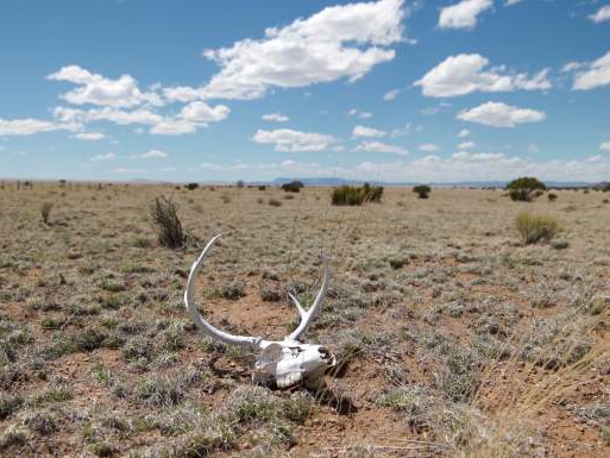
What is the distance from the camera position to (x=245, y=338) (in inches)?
156

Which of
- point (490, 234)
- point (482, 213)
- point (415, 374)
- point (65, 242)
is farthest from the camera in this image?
point (482, 213)

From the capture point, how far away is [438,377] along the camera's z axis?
4.09 metres

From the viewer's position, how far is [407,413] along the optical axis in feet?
11.4

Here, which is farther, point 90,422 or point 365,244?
point 365,244

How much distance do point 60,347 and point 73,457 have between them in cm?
210

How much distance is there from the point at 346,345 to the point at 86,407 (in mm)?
2563

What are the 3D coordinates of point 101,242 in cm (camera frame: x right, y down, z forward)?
(-527, 34, 1148)

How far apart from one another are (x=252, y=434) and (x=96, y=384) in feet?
5.66

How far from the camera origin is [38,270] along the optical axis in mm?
8318

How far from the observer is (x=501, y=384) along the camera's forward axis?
3992mm

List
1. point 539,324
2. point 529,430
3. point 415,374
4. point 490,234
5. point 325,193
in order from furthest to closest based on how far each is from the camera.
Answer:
point 325,193 → point 490,234 → point 539,324 → point 415,374 → point 529,430

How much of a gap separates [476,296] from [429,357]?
8.92ft

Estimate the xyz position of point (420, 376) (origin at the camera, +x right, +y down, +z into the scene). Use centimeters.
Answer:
(112, 143, 427)

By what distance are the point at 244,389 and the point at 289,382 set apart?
1.28 feet

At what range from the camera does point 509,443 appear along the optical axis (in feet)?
9.09

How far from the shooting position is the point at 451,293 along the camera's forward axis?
7.04 metres

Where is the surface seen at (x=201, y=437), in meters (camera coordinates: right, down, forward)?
(-0.72, 1.44, 3.06)

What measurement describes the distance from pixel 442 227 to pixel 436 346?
40.8 feet

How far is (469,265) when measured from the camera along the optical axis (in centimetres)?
910

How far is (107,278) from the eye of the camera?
7592mm

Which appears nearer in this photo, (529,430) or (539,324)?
(529,430)
